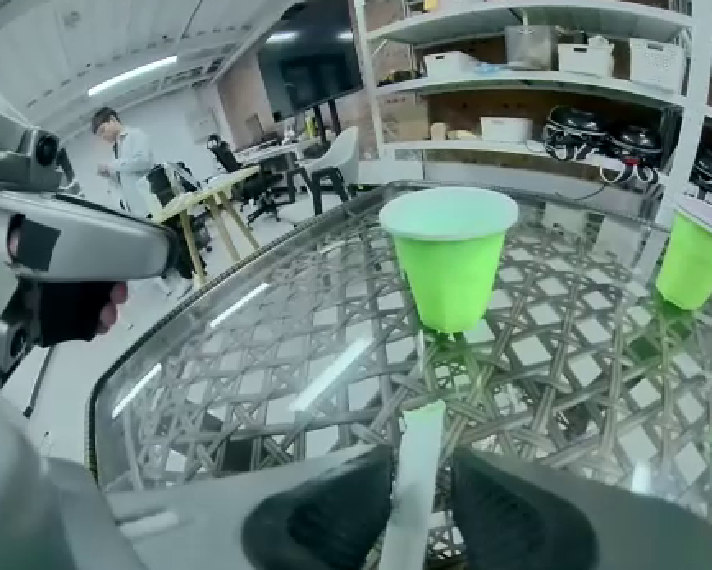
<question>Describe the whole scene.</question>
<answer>A gripper with dark fingertips holds a pale strip above a glass table with a woven pattern, where bright green cups stand. Behind the table are white shelves with baskets and other items, a large dark screen, chairs and a wooden-legged table. A person in a light top stands at the left in the background.</answer>
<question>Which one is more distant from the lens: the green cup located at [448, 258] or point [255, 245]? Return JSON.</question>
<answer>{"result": "point [255, 245]"}</answer>
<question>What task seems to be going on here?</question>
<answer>The gripper seems to be moving a thin pale object, perhaps to put it in a cup.</answer>
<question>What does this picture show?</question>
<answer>It shows a robot gripper holding a thin pale strip over a glass-topped woven table in a workshop-like room.</answer>
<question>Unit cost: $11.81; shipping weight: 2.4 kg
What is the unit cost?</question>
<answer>The unit cost is $11.81.</answer>
